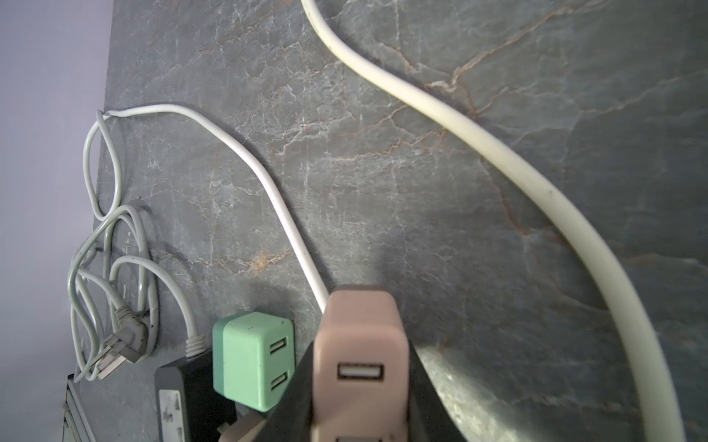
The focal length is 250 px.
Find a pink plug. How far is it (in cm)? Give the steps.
Pixel: (360, 367)
Opposite edges: (313, 365), (408, 367)
Span in pixels = sqrt((408 - 313)^2 + (367 - 365)^2) = 95 px
Real span ≈ 2.5 cm
Depth = focal length * real span / span in pixels = 250 * 2.5 / 95 = 6.6 cm
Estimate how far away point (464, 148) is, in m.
0.10
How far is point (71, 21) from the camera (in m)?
0.38
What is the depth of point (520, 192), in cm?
9.3
